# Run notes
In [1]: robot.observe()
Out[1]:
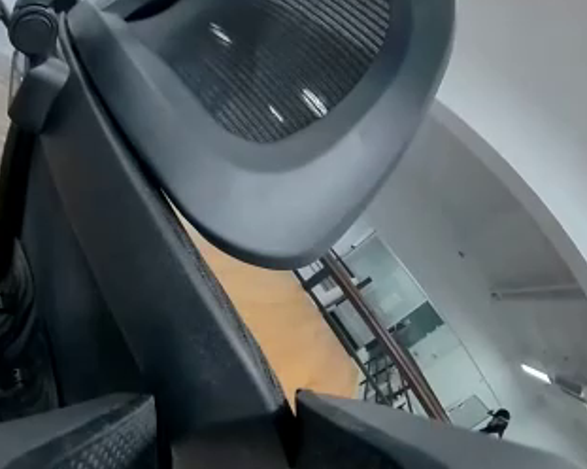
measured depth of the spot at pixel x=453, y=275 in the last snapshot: 6.02 metres.
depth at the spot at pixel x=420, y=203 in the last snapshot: 5.42 metres.
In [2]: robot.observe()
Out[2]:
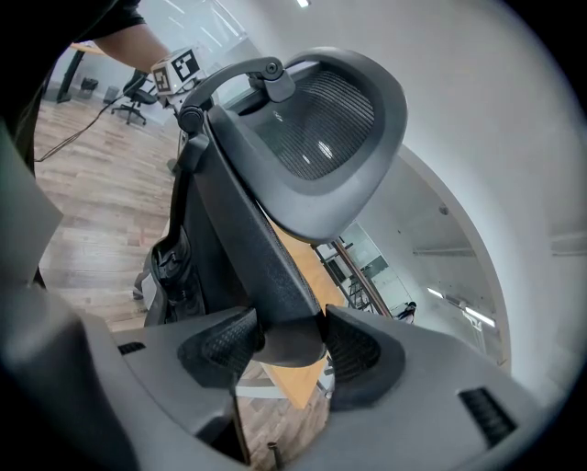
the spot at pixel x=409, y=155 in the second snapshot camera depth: 1.07 metres.
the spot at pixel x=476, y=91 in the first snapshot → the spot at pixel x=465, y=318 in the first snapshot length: 5.81 metres.
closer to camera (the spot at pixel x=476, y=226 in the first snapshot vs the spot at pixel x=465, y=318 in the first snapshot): The spot at pixel x=476, y=226 in the first snapshot.
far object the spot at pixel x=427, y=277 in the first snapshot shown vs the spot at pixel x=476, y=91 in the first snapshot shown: The spot at pixel x=427, y=277 in the first snapshot shown.
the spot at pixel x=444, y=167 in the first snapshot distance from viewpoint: 4.42 metres.
